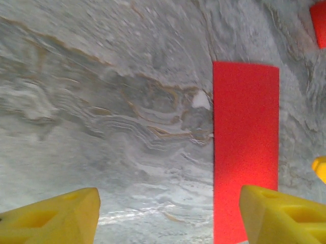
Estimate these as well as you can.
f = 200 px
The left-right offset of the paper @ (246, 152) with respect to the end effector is 9 centimeters to the right.
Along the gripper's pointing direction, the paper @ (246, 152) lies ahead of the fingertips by 12 centimeters.
